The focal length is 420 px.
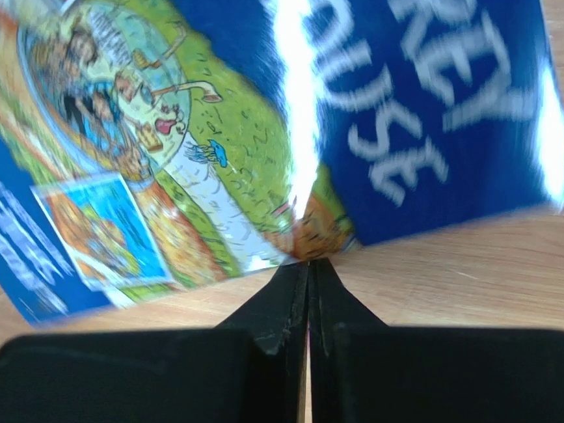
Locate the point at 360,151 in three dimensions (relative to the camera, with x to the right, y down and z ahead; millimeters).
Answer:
(20, -15, 104)

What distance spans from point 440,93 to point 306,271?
0.061 meters

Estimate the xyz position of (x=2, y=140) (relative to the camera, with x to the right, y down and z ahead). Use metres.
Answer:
(-0.082, -0.021, 0.128)

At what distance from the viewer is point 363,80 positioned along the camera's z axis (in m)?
0.097

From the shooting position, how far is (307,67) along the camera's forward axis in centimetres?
9.9

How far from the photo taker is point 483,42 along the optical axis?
8.8 cm

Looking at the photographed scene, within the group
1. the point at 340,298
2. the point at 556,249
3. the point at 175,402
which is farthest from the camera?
the point at 556,249

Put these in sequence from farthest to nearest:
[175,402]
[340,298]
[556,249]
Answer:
[556,249], [340,298], [175,402]

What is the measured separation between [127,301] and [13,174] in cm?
5.2

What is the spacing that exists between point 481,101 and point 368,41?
0.029 m

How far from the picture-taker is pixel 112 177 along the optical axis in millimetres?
124

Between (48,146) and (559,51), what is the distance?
138mm

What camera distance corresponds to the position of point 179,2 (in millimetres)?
102

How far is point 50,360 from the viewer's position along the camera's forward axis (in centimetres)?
3.5

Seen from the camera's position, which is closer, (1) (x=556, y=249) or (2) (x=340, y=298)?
(2) (x=340, y=298)

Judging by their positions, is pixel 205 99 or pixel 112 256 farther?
pixel 112 256

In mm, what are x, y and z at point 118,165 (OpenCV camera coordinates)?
(-46, -13, 122)

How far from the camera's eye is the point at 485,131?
0.310 feet

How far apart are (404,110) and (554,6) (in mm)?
41

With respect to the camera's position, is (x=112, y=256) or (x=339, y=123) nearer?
(x=339, y=123)

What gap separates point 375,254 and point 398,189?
0.136 feet

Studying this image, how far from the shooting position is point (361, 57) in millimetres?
95

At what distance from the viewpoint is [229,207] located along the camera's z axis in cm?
11.9
